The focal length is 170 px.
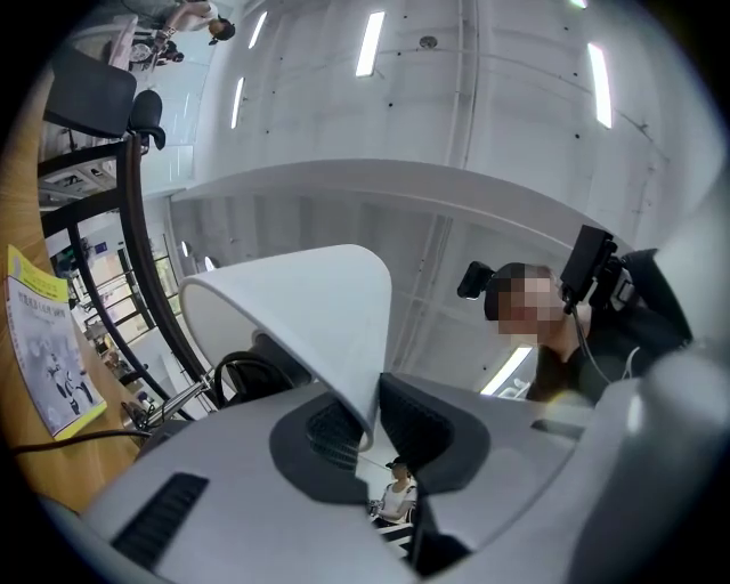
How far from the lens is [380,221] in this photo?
8.310ft

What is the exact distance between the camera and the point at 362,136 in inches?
84.17

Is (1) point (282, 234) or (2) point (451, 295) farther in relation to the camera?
(1) point (282, 234)

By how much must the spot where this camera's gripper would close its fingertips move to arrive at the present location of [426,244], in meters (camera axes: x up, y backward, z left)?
(0.693, -2.142, -0.811)

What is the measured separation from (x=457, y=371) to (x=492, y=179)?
3012 mm

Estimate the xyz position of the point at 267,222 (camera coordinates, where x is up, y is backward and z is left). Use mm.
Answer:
(1637, -3650, 2361)

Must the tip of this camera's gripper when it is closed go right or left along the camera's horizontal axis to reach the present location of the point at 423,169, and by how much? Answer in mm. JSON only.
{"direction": "right", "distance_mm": 341}

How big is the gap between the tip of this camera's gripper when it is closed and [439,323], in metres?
2.76

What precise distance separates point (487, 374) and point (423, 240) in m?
2.51

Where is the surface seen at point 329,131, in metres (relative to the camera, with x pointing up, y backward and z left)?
(2.731, -2.293, 0.634)

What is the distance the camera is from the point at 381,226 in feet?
8.38

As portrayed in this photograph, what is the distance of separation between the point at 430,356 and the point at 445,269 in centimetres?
161.6

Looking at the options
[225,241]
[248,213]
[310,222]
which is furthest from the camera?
[225,241]

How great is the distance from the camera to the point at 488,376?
8.004 feet

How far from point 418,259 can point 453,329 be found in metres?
1.22

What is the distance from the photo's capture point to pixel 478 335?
7.651 feet

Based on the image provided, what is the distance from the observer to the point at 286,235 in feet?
11.66

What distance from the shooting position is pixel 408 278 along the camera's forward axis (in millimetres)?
2625

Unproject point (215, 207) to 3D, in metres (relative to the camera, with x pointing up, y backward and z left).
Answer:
(2.404, -3.690, 4.302)

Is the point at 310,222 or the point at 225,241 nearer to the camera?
the point at 310,222

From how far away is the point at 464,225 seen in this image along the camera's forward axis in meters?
1.94

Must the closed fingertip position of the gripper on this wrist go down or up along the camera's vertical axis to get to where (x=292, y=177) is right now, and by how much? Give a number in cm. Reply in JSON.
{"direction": "up", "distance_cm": 107.6}

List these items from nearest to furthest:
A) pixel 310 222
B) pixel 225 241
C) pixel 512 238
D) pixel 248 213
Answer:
pixel 512 238 < pixel 310 222 < pixel 248 213 < pixel 225 241

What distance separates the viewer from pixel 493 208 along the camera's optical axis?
81.6cm

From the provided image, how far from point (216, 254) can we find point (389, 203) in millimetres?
5416

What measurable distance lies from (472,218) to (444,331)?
171.6cm

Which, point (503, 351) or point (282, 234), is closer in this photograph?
point (503, 351)
